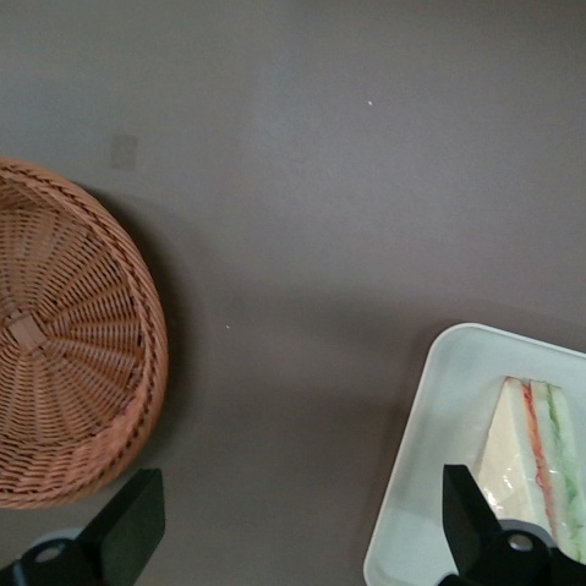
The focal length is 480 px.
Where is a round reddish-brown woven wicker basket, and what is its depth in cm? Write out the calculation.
Position in the image: (55, 348)
Endpoints: (53, 174), (53, 504)
Size in the image = 504 - 174 = 330 px
True size: about 27.0 cm
Depth = focal length * true size / size in the image = 480 * 27.0 / 330 = 39.3 cm
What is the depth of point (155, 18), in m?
0.39
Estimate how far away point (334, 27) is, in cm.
37.4
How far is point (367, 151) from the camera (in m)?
0.38
